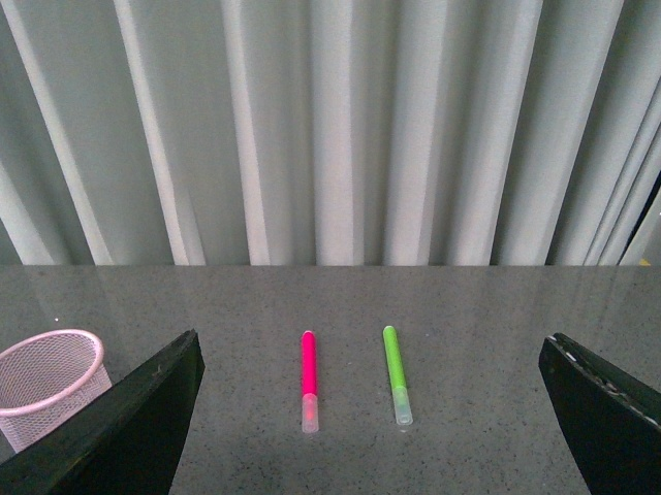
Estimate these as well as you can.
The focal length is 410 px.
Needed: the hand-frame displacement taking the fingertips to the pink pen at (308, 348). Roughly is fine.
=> 4 cm to the left, 26 cm down and 28 cm forward, gripper frame.
